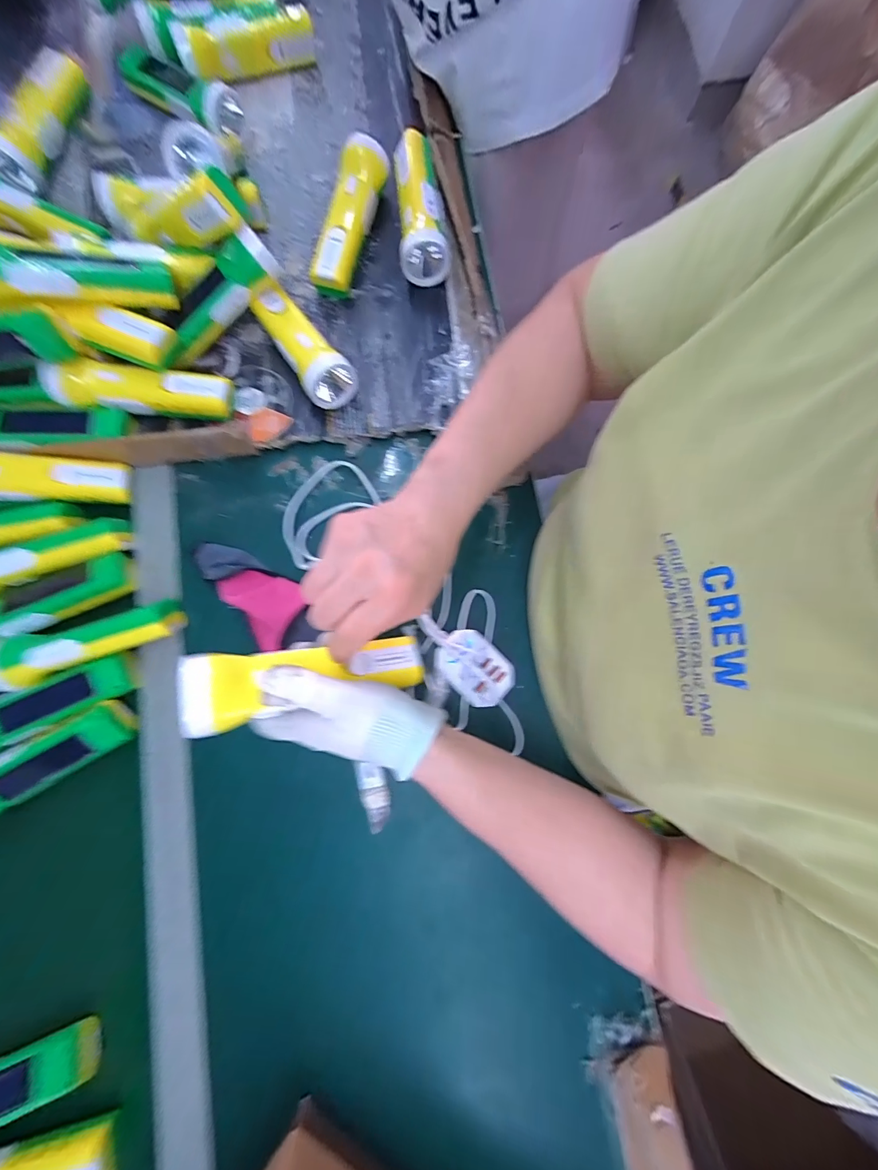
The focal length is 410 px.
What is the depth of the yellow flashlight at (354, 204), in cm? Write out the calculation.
Edge pixels: (370, 136), (326, 295)
True span ~ 18.8 cm
Apparent span = sqrt((370 - 326)**2 + (295 - 136)**2) = 165 px
Distance = focal length * true span / apparent span = 410 * 18.8 / 165 = 46.7 cm
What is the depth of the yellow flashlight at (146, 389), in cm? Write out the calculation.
Edge pixels: (36, 378), (233, 397)
True span ~ 20.5 cm
Apparent span = sqrt((233 - 36)**2 + (397 - 378)**2) = 198 px
Distance = focal length * true span / apparent span = 410 * 20.5 / 198 = 42.4 cm
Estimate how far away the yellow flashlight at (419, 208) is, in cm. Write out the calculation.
Edge pixels: (411, 128), (429, 288)
True span ~ 18.5 cm
Apparent span = sqrt((429 - 411)**2 + (288 - 128)**2) = 161 px
Distance = focal length * true span / apparent span = 410 * 18.5 / 161 = 47.1 cm
